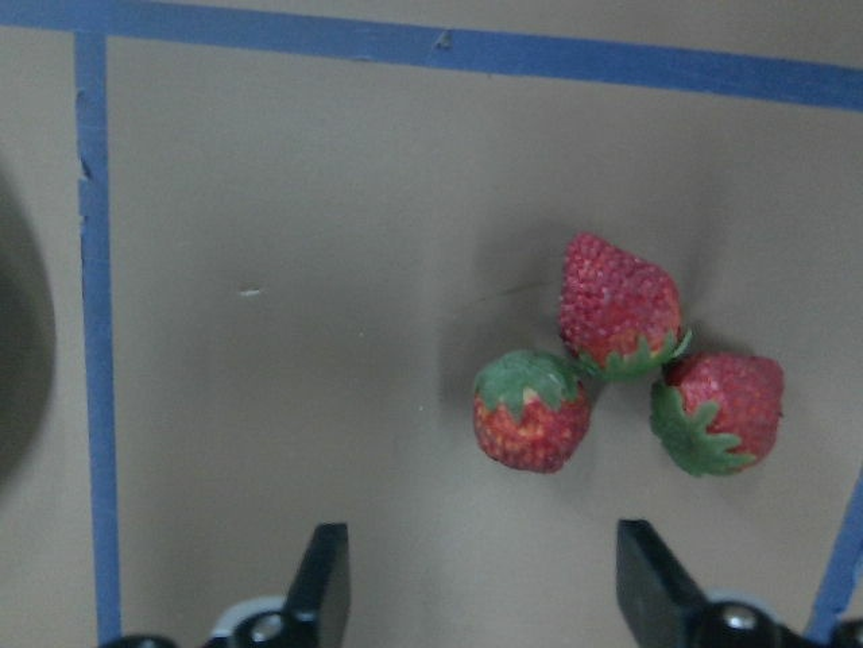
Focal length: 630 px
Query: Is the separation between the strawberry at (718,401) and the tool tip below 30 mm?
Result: No.
